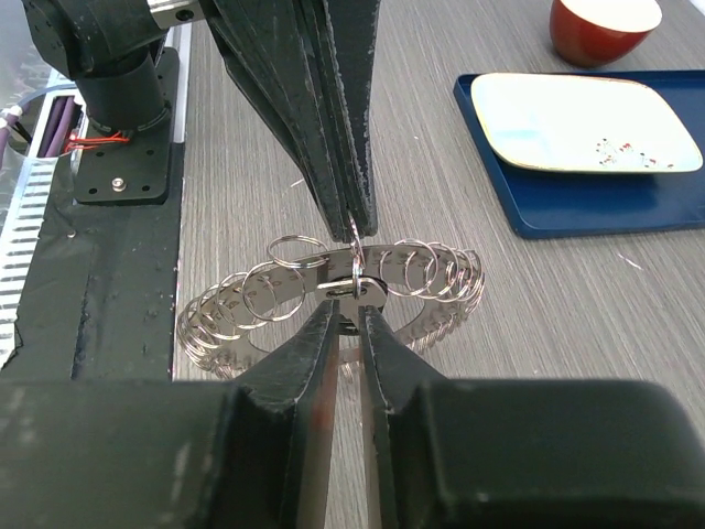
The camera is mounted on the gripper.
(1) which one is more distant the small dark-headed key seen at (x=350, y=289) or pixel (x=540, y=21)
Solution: pixel (x=540, y=21)
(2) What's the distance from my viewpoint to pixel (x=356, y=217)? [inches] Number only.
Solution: 5.5
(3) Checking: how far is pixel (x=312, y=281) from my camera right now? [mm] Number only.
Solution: 160
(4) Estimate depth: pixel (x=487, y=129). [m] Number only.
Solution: 0.394
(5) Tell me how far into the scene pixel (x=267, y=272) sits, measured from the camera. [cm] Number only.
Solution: 15.8
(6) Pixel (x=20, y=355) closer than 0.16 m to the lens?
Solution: No.
